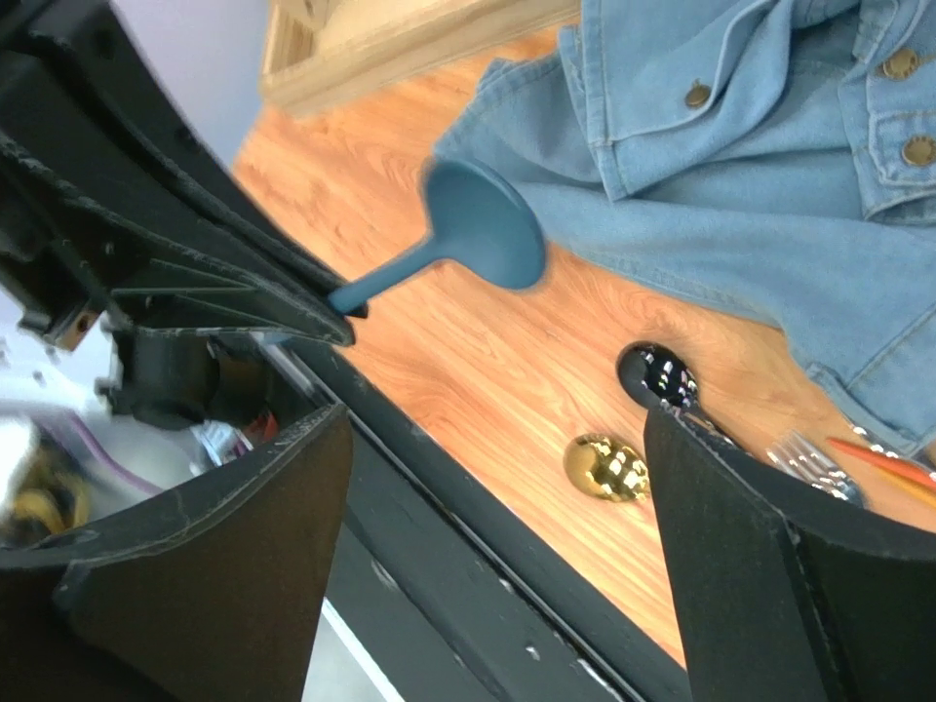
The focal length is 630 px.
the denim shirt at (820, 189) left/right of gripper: Right.
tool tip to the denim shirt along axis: 22.4 centimeters.
